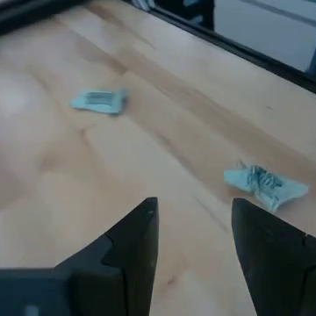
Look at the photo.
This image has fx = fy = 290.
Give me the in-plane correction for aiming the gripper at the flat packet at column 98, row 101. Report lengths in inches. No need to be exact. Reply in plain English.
Shift it 3 inches to the left and 1 inch up.
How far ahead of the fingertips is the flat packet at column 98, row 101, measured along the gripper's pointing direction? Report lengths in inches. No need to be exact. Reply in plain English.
About 7 inches.
